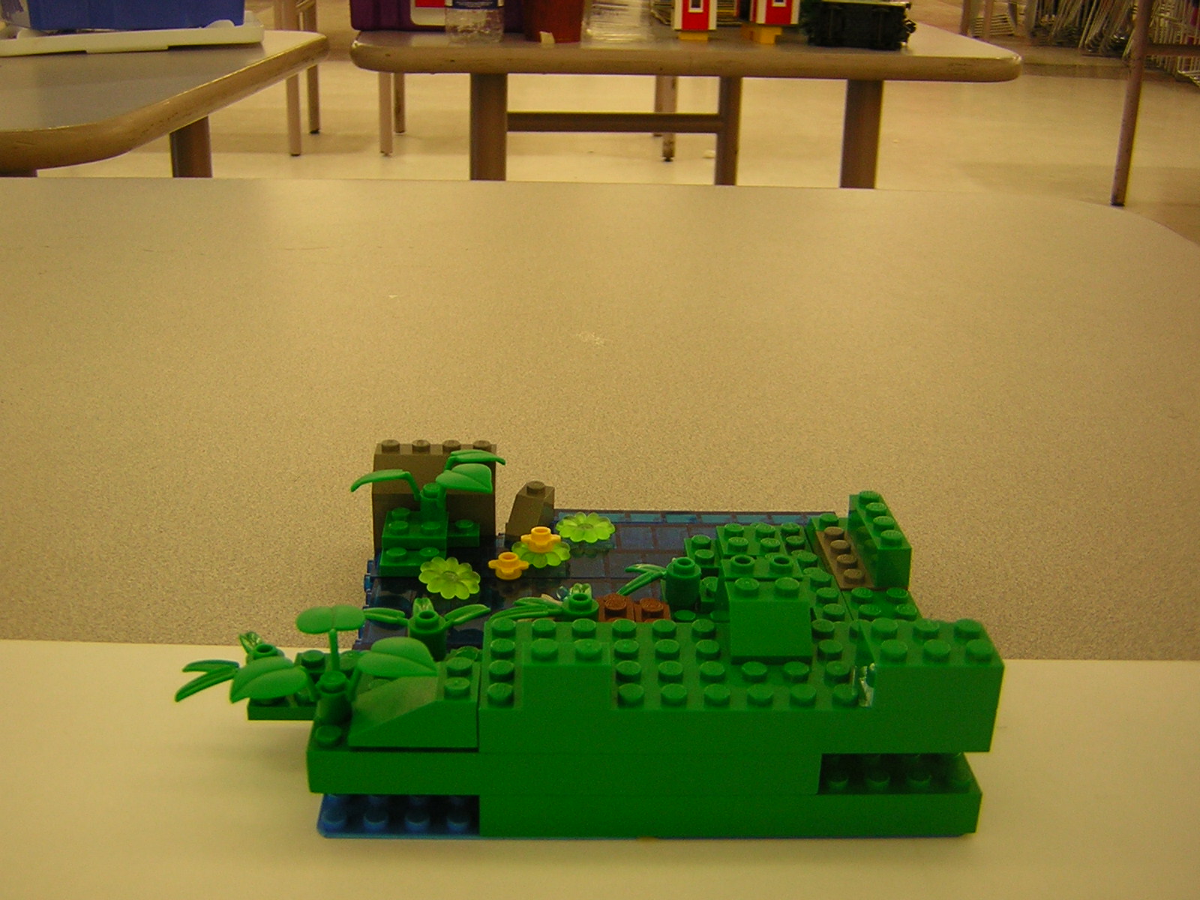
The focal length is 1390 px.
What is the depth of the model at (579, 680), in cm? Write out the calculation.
Edges: (183, 669), (1001, 669)
Actual span ≈ 18.6 cm
Apparent span = 1001 - 183 = 818 px
Depth = focal length × actual span / apparent span = 1390 × 18.6 / 818 = 31.6 cm
